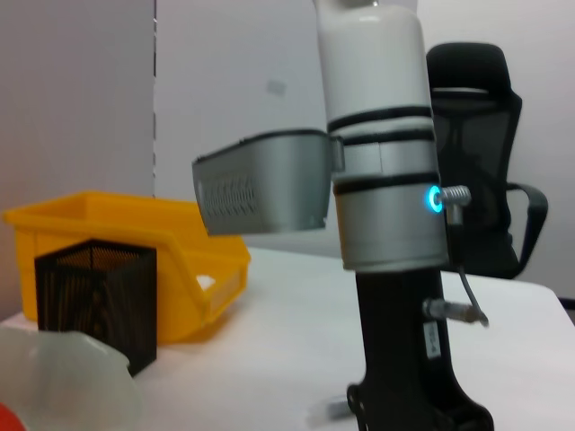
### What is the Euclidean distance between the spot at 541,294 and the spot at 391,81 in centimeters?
56.8 cm

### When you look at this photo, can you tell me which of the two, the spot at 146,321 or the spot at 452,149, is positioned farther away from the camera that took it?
the spot at 452,149

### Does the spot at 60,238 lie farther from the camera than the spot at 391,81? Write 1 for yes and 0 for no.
1

